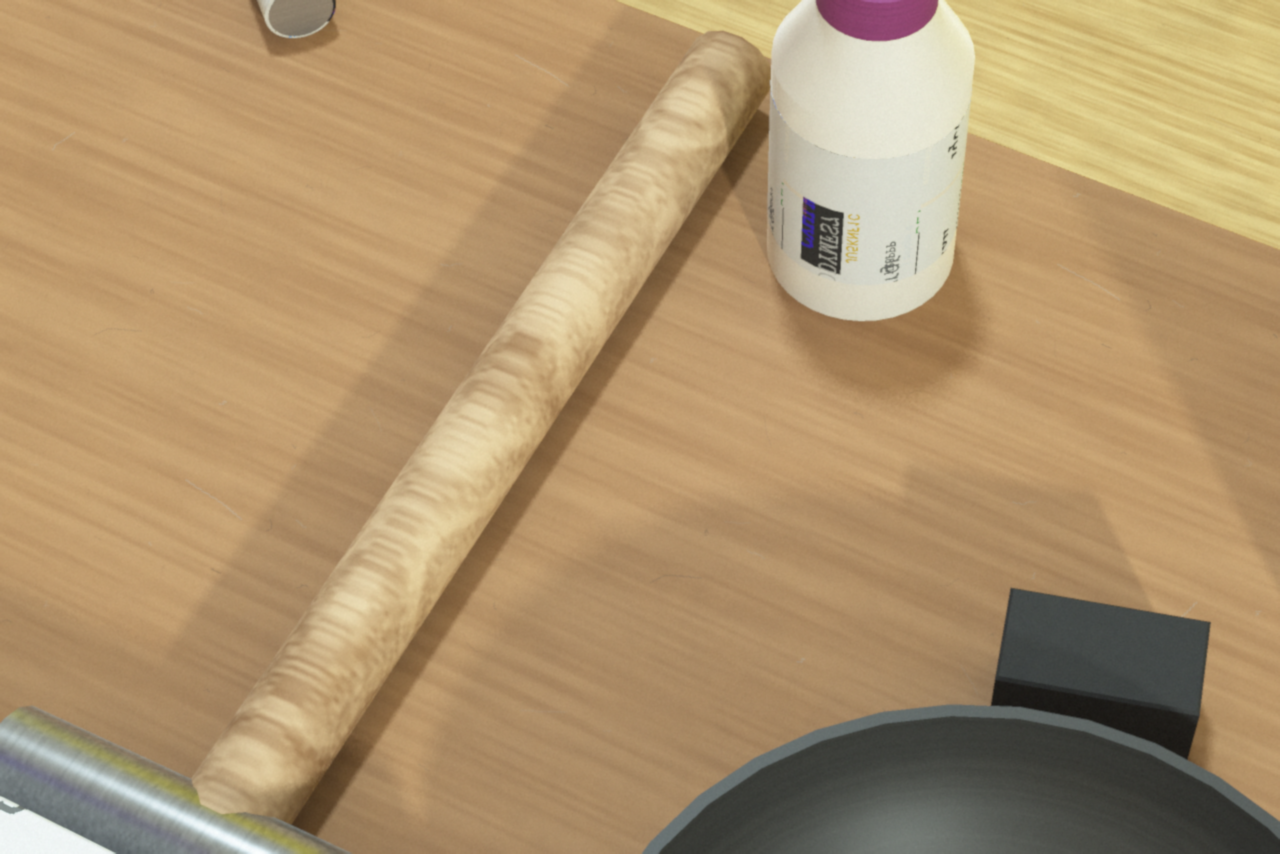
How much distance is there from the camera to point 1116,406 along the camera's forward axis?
2.357 feet

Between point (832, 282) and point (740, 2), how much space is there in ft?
3.995

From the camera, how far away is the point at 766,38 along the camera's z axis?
1.896 m

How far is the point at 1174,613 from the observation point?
0.681 metres

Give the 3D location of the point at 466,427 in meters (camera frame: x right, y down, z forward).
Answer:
(-0.043, 0.000, 0.687)

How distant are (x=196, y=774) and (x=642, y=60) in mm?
263

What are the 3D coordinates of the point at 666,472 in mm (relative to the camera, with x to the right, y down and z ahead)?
(7, 12, 709)

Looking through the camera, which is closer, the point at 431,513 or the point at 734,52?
the point at 431,513

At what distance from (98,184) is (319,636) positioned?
0.182 metres

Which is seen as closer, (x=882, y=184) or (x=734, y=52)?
(x=882, y=184)

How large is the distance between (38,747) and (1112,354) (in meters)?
0.292

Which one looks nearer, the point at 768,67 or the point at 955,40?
the point at 955,40

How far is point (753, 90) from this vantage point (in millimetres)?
762

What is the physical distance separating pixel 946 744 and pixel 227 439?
21.3cm

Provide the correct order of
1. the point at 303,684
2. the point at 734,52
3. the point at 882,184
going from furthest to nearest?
the point at 734,52, the point at 882,184, the point at 303,684

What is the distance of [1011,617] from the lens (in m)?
0.646

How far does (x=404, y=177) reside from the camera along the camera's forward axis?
77.0 cm

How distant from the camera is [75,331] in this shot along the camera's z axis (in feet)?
2.429

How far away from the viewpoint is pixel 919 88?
0.675 metres

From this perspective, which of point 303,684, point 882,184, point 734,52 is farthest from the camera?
point 734,52

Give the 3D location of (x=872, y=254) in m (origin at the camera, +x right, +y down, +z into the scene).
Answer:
(0.060, -0.044, 0.715)

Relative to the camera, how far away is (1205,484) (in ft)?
2.308

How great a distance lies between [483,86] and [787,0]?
3.785 feet
